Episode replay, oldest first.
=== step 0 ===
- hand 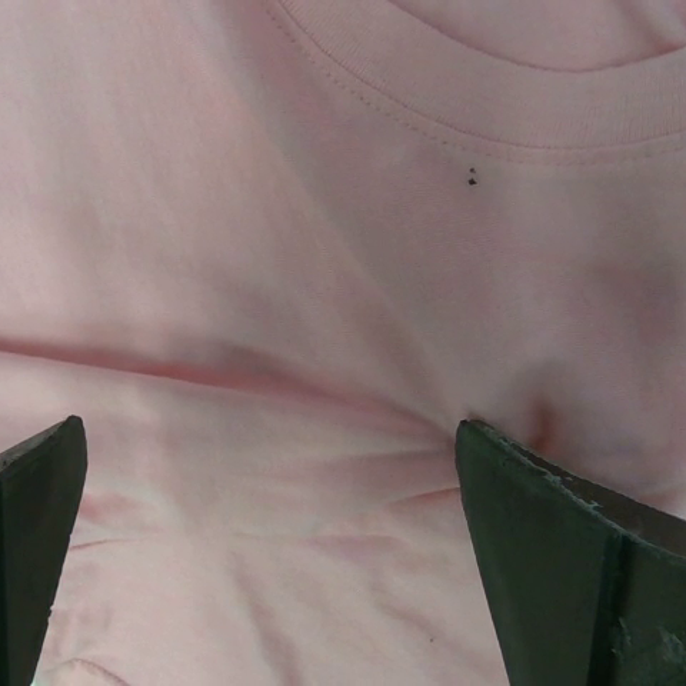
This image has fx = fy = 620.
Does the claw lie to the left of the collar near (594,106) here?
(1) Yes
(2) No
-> (1)
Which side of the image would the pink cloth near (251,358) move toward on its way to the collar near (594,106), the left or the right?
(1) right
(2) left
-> (1)
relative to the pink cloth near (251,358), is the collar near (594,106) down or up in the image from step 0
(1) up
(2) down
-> (1)
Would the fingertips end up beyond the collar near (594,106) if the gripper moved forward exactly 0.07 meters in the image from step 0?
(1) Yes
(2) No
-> (1)
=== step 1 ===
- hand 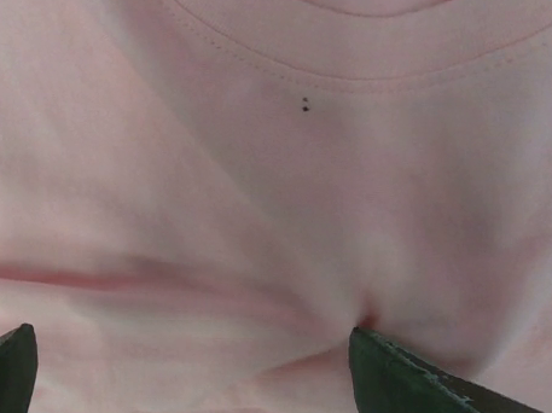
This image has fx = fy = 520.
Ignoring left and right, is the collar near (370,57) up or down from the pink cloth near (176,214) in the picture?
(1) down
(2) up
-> (2)
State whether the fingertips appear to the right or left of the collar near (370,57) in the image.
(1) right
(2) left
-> (2)
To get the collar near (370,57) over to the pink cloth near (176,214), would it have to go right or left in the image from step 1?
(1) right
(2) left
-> (2)
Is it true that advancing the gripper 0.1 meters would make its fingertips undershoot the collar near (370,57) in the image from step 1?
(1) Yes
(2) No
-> (2)
